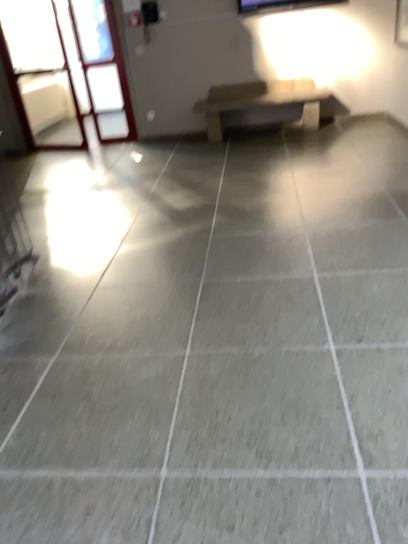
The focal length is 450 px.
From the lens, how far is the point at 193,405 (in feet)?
6.28

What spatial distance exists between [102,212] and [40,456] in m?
2.70

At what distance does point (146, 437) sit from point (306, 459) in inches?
24.3

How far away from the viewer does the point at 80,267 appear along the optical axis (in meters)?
3.19

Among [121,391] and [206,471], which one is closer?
[206,471]

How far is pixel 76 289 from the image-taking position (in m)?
2.93

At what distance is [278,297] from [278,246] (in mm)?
646

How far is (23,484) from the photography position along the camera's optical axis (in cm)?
167

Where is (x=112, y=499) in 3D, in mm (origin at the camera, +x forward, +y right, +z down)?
(1572, -321, 797)

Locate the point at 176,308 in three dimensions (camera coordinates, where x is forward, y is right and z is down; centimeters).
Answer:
(259, -16, 22)

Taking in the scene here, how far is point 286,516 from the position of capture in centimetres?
144

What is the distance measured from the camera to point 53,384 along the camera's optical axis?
2139 millimetres

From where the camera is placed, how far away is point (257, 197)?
401 cm

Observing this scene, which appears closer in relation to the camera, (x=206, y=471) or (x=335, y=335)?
(x=206, y=471)

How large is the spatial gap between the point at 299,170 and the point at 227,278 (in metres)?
2.19

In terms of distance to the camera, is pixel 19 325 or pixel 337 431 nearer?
pixel 337 431

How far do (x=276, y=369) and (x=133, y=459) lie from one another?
73cm

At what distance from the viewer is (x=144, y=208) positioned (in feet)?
13.5

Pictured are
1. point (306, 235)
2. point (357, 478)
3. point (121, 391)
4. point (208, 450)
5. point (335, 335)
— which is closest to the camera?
point (357, 478)

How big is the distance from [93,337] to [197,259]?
964 millimetres

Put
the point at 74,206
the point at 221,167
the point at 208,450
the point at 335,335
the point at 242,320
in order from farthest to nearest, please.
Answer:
the point at 221,167
the point at 74,206
the point at 242,320
the point at 335,335
the point at 208,450

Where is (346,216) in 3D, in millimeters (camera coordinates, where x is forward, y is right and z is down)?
(3414, 1070, -406)

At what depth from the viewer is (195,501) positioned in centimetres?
152
